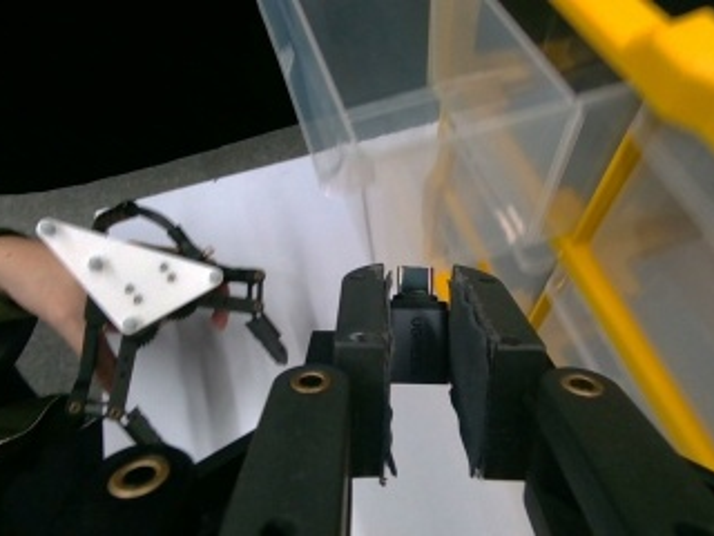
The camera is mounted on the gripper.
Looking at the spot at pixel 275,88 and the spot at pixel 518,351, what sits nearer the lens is the spot at pixel 518,351.
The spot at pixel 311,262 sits 46.5 cm from the camera.
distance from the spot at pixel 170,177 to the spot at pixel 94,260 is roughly 104.3 cm
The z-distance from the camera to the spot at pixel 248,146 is 125.5 cm.
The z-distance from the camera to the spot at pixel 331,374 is 7.1 cm.
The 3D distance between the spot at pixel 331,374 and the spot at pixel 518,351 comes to 2.8 cm.
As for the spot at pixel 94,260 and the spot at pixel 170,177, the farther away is the spot at pixel 170,177.
